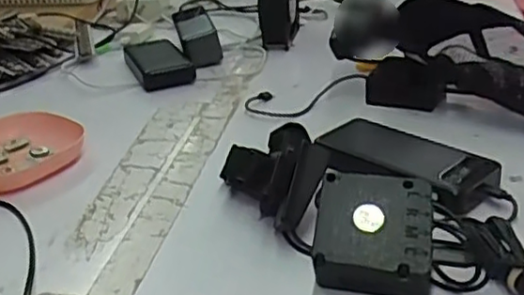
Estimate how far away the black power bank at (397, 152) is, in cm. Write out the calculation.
Edge pixels: (331, 130), (498, 185)
Real size ≈ 16.2 cm
Size in the image = sqrt((498 - 331)^2 + (185 - 130)^2) = 176 px
Focal length ≈ 640 px
Depth = focal length * real size / size in the image = 640 * 16.2 / 176 = 58.9 cm
